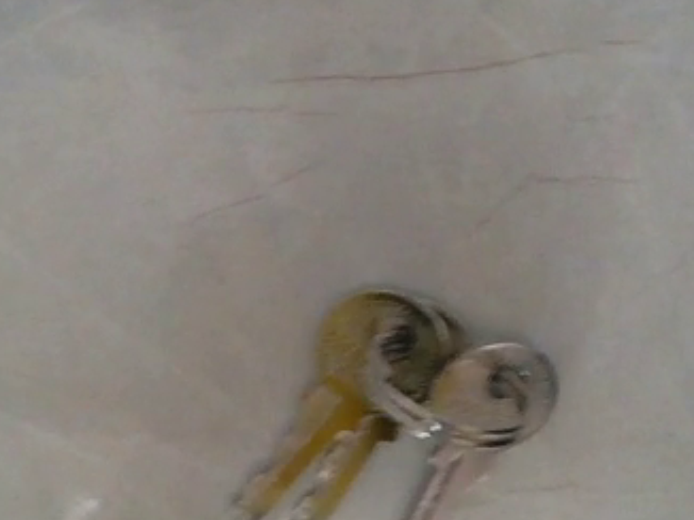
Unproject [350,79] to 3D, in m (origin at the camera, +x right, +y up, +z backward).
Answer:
(0.000, 0.021, -0.100)

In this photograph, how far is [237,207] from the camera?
0.340 feet

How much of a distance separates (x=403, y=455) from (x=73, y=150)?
0.058m

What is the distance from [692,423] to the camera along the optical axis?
0.109 metres

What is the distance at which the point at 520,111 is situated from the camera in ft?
0.328

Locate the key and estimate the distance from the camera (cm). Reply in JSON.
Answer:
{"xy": [456, 444], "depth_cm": 11.0}

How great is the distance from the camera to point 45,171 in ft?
0.339

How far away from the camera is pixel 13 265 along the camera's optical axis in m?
0.106

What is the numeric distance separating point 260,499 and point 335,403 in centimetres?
1.8

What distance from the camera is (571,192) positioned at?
10.2 cm

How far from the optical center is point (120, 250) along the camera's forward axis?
0.346ft

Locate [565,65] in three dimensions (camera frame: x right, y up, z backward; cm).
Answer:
(2.5, 2.3, -9.9)

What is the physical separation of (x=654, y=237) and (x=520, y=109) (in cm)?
2.3

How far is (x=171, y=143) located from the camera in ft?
0.335

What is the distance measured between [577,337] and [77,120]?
0.068m
